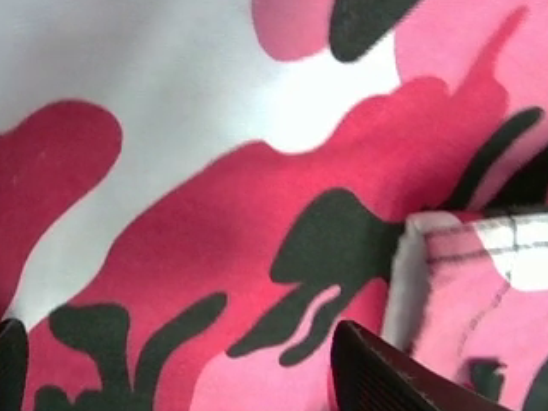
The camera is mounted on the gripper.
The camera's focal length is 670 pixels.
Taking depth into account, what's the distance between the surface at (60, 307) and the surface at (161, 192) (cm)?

Between the surface at (60, 307) and the surface at (161, 192), the distance is 3.5 cm.

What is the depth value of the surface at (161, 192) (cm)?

The photo places the surface at (161, 192) at a depth of 14.1 cm.

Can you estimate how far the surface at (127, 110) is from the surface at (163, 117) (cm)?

The segment joining the surface at (163, 117) and the surface at (127, 110) has a length of 0.8 cm.

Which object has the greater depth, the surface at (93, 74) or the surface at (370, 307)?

Of the pair the surface at (93, 74) and the surface at (370, 307), the one farther out is the surface at (370, 307).

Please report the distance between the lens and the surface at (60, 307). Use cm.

The distance between the lens and the surface at (60, 307) is 14.5 cm.

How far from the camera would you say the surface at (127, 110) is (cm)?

The estimated depth of the surface at (127, 110) from the camera is 12.0 cm.

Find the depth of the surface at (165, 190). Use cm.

The z-distance from the camera to the surface at (165, 190) is 14.1 cm.

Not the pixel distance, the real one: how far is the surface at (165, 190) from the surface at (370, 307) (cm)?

Between the surface at (165, 190) and the surface at (370, 307), the distance is 8.9 cm.

